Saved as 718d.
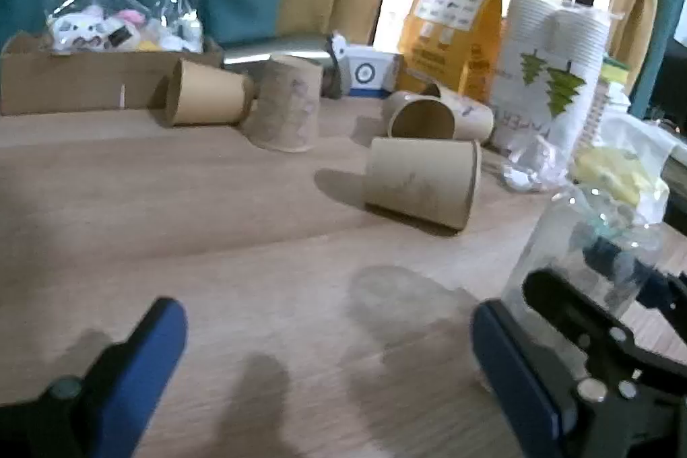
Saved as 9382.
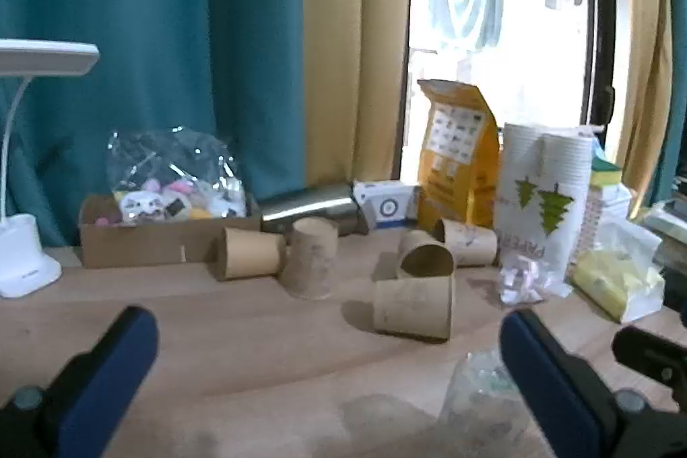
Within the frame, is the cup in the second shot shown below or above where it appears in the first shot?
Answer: below
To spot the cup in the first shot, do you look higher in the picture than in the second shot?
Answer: yes
